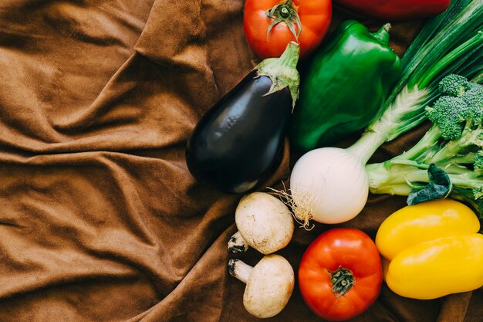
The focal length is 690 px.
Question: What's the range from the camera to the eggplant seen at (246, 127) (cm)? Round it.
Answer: Close to 60 cm.

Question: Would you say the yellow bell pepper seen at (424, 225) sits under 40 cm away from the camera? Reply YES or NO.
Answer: NO.

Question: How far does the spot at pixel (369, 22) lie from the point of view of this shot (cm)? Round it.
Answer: Estimated at 66 cm.

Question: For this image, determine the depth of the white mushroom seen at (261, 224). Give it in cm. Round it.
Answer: Roughly 61 cm from the viewpoint.

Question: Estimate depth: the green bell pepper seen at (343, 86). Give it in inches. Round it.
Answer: The camera is 24 in from the green bell pepper seen at (343, 86).

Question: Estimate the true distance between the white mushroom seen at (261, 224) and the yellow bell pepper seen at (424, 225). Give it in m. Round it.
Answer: It's about 0.14 m.

